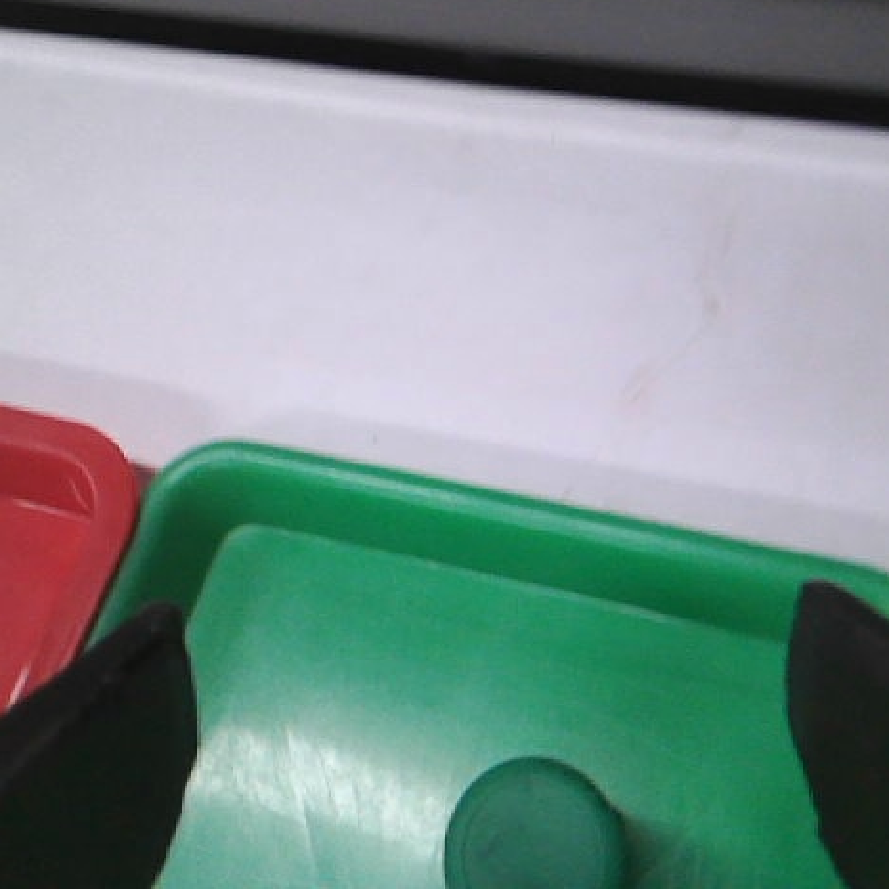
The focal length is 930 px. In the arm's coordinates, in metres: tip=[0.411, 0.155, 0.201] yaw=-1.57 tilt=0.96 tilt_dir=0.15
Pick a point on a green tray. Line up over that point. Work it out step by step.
Green tray: pixel (400, 635)
Spot straight below the gripper: (598, 814)
Offset right in the image ≈ -0.066 m
Offset up in the image ≈ 0.069 m
Image right, in the arm's axes = (cos(yaw), sin(yaw)) = (cos(-1.57), sin(-1.57)) = (0.001, -1.000)
Image up, in the arm's axes = (-sin(yaw), cos(yaw)) = (1.000, 0.001)
Move = offset right × image right + offset up × image up = -0.066 × (0.001, -1.000) + 0.069 × (1.000, 0.001) = (0.069, 0.066) m
New position = tip + move = (0.411, 0.155) + (0.069, 0.066) = (0.480, 0.221) m
Distance to move = √(0.069² + 0.066²) = 0.095 m
Lined up to begin with (within 0.02 m)? 0.095 ≥ 0.02, so no
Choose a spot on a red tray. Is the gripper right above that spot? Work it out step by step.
Red tray: pixel (4, 505)
Spot straight below the gripper: (598, 814)
Offset right in the image ≈ -0.204 m
Offset up in the image ≈ 0.121 m
Image right, in the arm's axes = (cos(yaw), sin(yaw)) = (cos(-1.57), sin(-1.57)) = (0.001, -1.000)
Image up, in the arm's axes = (-sin(yaw), cos(yaw)) = (1.000, 0.001)
Move = offset right × image right + offset up × image up = -0.204 × (0.001, -1.000) + 0.121 × (1.000, 0.001) = (0.121, 0.204) m
New position = tip + move = (0.411, 0.155) + (0.121, 0.204) = (0.532, 0.359) m
Distance to move = √(0.121² + 0.204²) = 0.237 m
Lined up (within 0.02 m)? 0.237 ≥ 0.02, so no
